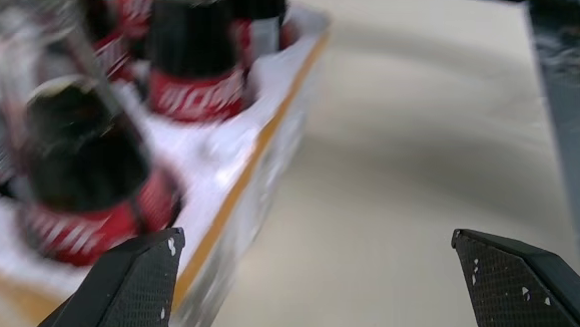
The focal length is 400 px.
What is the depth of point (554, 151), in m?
0.36
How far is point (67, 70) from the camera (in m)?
0.11
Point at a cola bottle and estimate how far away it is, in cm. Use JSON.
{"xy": [195, 69], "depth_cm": 18.4}
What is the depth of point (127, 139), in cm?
13.3
